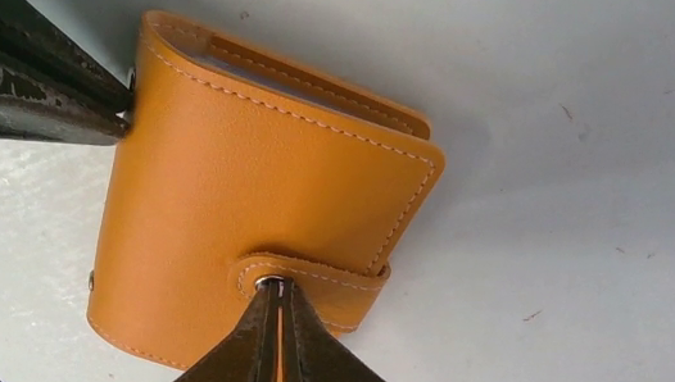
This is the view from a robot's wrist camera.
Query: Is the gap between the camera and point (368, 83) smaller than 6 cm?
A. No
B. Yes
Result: A
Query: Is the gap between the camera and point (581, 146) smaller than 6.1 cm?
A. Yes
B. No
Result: B
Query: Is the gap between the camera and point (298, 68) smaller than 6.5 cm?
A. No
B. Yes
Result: A
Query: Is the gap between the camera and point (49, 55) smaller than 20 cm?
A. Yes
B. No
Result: A
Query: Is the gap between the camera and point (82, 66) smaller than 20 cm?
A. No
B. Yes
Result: B
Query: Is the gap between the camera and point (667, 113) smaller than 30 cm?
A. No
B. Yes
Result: B
